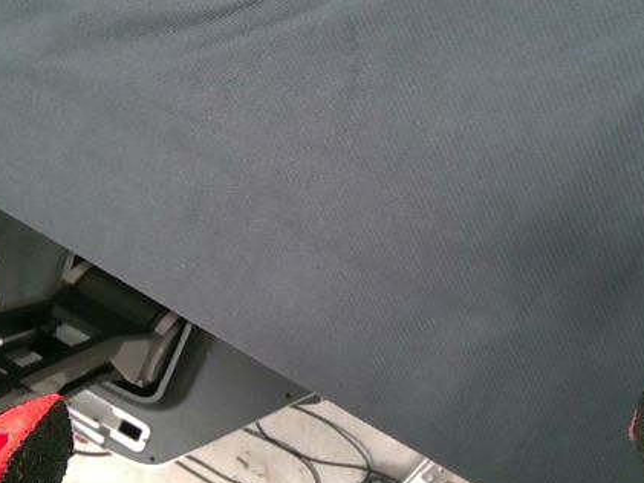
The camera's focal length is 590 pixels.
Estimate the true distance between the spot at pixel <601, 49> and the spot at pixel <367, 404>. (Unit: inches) 4.3
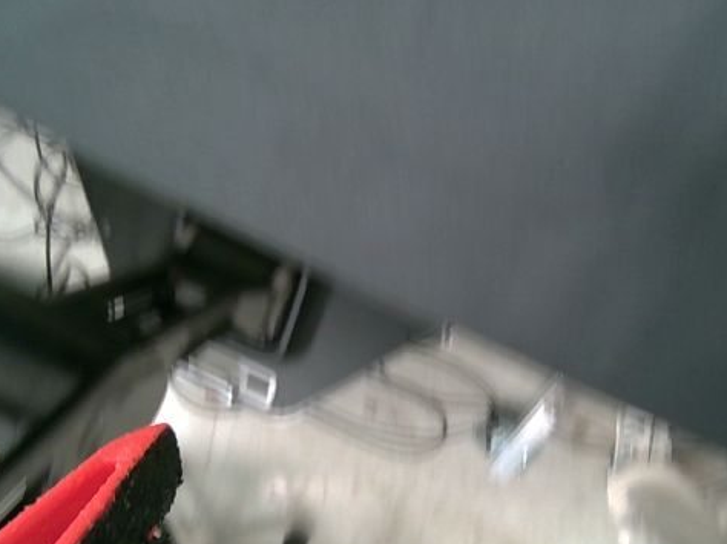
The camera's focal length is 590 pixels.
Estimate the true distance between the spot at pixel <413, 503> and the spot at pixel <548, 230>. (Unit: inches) 53.7
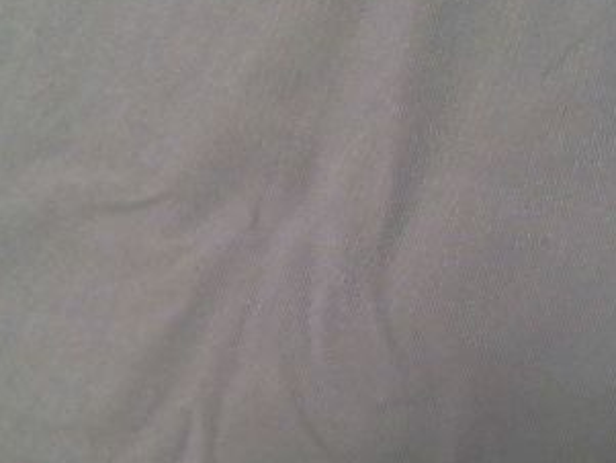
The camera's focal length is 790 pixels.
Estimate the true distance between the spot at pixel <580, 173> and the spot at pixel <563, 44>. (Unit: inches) 1.5
